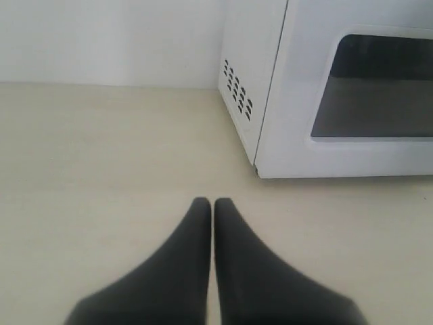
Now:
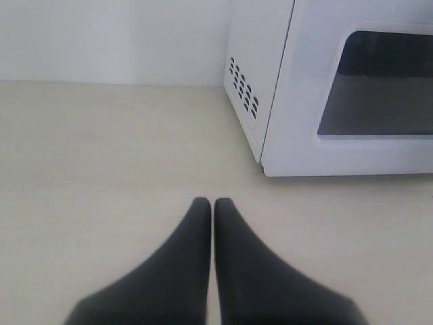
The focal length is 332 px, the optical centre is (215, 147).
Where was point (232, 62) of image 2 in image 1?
[226, 64]
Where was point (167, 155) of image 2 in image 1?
[161, 157]
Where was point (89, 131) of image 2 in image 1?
[83, 133]
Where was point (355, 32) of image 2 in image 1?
[348, 35]
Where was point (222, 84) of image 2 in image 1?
[216, 87]
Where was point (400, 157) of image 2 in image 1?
[394, 159]
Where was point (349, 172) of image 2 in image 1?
[343, 174]
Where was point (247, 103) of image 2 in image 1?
[241, 106]
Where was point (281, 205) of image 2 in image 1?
[275, 207]
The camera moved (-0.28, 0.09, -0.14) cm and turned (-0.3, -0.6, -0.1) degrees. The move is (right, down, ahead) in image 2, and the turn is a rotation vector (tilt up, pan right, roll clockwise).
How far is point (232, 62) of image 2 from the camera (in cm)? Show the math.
Same point in image 1: (226, 64)
Lens distortion: small
With the camera's turn undone = (226, 64) rotated by (0.3, 0.6, 0.1) degrees = (230, 62)
Parallax in x = 230 − 232 = -2 px, too small to triangulate
Depth ≈ 58.8 cm
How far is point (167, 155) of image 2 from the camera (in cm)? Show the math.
Same point in image 1: (161, 157)
Lens distortion: small
With the camera's turn undone = (161, 157) rotated by (0.3, 0.6, 0.1) degrees = (165, 155)
Parallax in x = 165 − 167 = -2 px, too small to triangulate
Depth ≈ 47.2 cm
